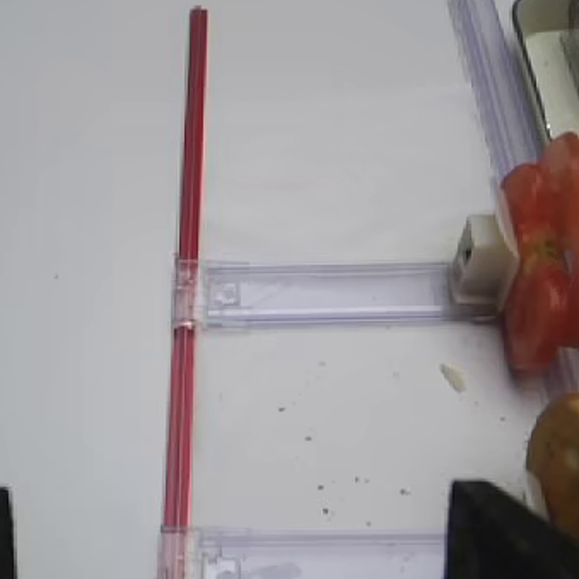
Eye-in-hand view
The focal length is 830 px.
With respect to the fingers, the red strip is located on the left.
Looking down the gripper's axis, the fingertips are behind the red strip by 25.2 centimeters.
